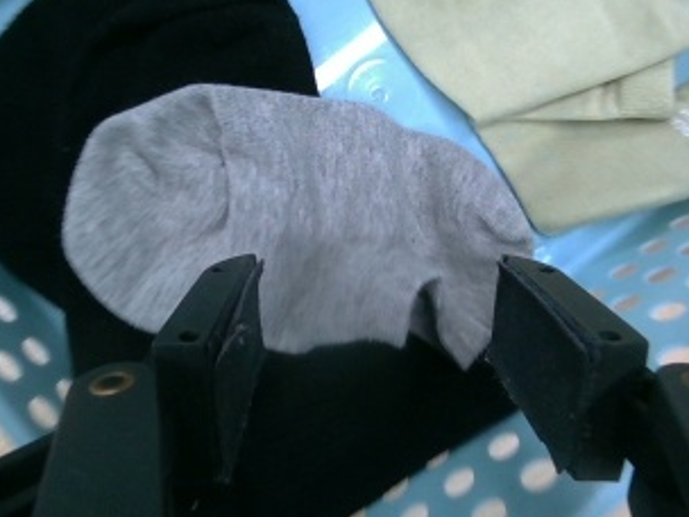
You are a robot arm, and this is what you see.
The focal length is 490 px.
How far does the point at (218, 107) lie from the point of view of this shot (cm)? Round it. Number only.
14
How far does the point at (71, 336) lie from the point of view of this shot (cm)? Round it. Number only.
14
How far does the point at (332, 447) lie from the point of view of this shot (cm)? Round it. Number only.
14
